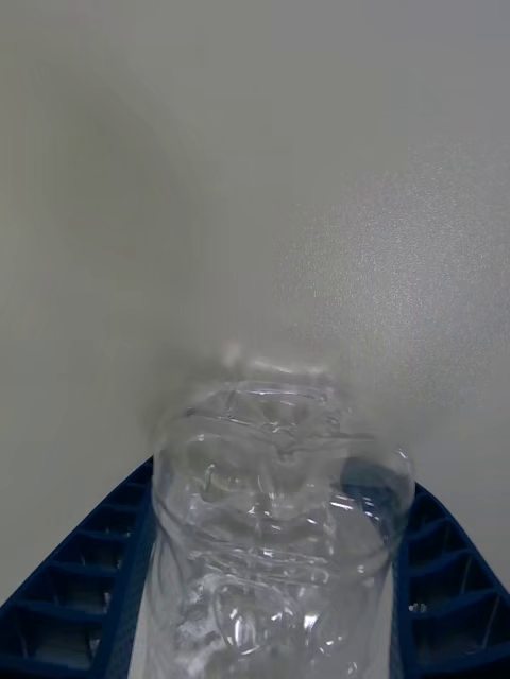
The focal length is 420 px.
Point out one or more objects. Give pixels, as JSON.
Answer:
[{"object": "PET bottle", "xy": [278, 510]}]

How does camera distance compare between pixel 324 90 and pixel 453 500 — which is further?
pixel 453 500

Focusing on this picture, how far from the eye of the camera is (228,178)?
0.392 feet

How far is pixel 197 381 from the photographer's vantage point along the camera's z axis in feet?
0.44

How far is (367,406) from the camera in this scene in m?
0.13

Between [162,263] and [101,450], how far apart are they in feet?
0.22

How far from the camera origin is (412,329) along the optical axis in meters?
0.12

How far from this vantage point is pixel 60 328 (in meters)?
0.13

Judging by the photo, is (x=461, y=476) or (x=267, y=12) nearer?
(x=267, y=12)

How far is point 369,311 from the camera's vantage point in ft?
0.41

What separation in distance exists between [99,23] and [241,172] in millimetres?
55

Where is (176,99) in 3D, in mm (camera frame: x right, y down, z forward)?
(-21, -68, 116)

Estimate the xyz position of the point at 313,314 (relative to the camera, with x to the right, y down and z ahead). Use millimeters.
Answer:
(18, -8, 126)

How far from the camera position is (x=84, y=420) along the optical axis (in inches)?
5.45

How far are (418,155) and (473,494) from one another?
106mm

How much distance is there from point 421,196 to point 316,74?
0.144 ft

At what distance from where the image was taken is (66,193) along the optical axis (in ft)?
0.41

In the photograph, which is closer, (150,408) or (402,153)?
(402,153)
